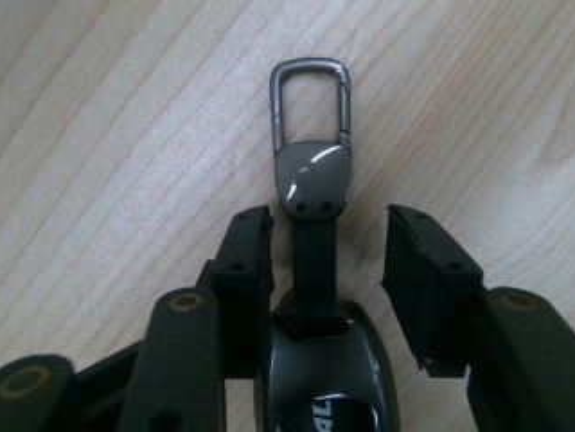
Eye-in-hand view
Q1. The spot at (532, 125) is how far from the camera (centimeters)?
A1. 10.8 centimetres from the camera.

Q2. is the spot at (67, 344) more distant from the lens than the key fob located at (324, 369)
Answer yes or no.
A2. yes

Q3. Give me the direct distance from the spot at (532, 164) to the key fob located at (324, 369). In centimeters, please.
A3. Straight line: 8.2 centimetres.

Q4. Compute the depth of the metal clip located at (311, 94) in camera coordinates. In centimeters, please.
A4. Its depth is about 10.7 centimetres.

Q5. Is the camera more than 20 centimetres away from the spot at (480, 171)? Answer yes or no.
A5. no

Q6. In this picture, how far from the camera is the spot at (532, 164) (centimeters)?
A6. Estimated at 11.0 centimetres.

